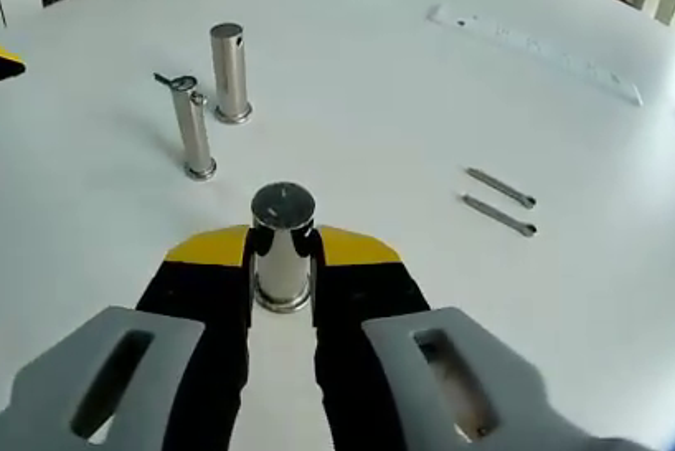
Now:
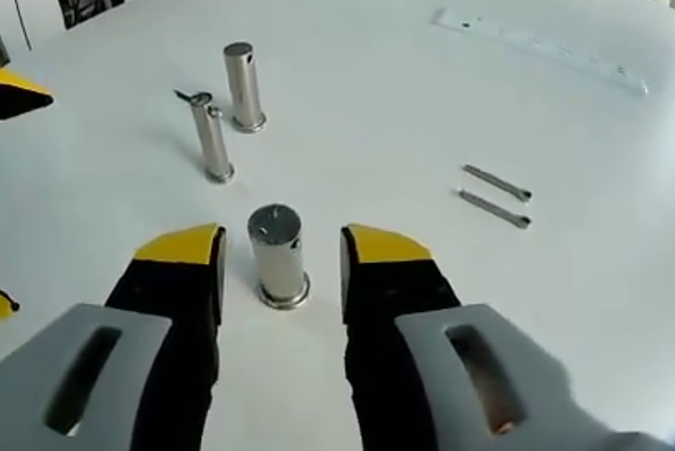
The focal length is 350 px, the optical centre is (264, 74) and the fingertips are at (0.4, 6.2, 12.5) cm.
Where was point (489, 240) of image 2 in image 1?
[494, 249]
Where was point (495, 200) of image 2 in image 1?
[500, 206]
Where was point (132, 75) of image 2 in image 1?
[109, 56]
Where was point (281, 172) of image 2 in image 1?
[268, 169]
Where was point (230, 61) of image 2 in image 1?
[217, 44]
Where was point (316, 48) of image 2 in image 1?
[306, 37]
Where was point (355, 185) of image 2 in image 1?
[348, 183]
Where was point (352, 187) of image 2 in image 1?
[345, 184]
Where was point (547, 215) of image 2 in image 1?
[551, 223]
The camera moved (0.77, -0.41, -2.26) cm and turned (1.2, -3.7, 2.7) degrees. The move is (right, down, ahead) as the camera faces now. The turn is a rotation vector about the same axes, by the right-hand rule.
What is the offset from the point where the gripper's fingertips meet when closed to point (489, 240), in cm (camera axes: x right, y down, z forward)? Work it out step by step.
In image 1: (494, 249)
Lens distortion: too large to triangulate
Depth by eye ≈ 15.1 cm
Right of the camera ≈ 12.8 cm
Down from the camera ≈ 9.4 cm
From the fingertips = (right, down, depth) − fingertips = (12.8, 9.4, 15.1) − (0.4, 6.2, 12.5) = (12.4, 3.2, 2.6) cm
Between the fingers? no
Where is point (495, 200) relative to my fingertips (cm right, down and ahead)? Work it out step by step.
In image 1: (500, 206)
Lens distortion: too large to triangulate
Depth by eye ≈ 17.2 cm
Right of the camera ≈ 14.4 cm
Down from the camera ≈ 7.9 cm
From the fingertips = (right, down, depth) − fingertips = (14.4, 7.9, 17.2) − (0.4, 6.2, 12.5) = (14.0, 1.7, 4.7) cm
Between the fingers? no
